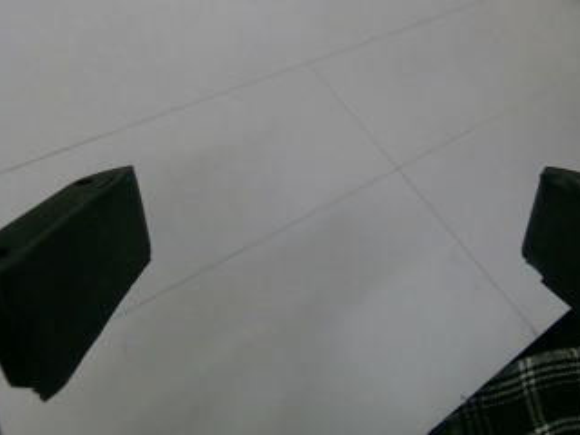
nearer of the surface at (178,374) and the surface at (125,164):
the surface at (178,374)
depth order the surface at (477,274) vs the surface at (551,256) - farther:
the surface at (477,274)
true distance the surface at (551,256) to the surface at (555,332):
130 mm
nearest to cam (the surface at (356,26)|the surface at (555,332)):
the surface at (555,332)
the surface at (261,292) camera distance:
177 mm
